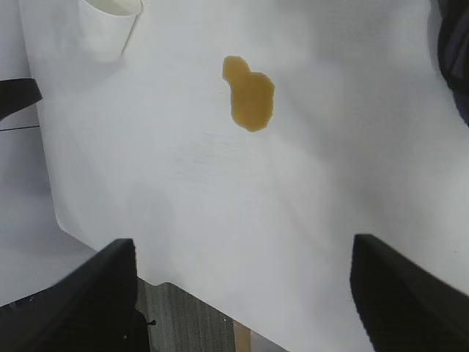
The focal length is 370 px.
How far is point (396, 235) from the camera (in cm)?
28.3
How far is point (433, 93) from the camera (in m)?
0.25
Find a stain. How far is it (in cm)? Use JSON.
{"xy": [250, 93], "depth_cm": 35.4}
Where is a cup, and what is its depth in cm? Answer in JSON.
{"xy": [111, 25], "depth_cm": 48.9}
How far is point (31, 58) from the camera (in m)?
0.68
